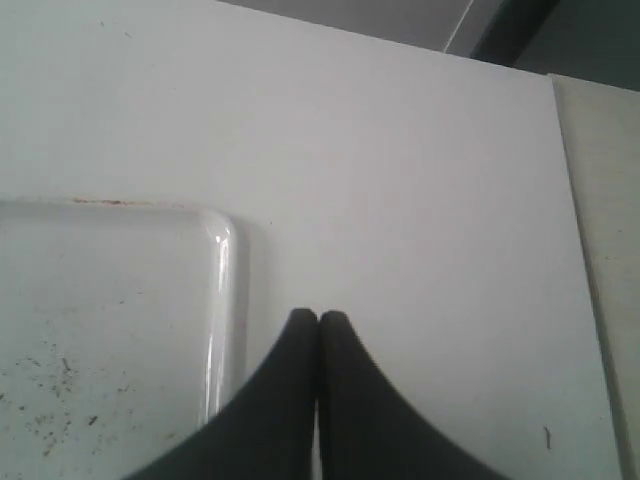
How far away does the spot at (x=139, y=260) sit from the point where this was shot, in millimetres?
341

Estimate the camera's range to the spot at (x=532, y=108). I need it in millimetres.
482

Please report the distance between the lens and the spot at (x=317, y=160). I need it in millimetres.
410

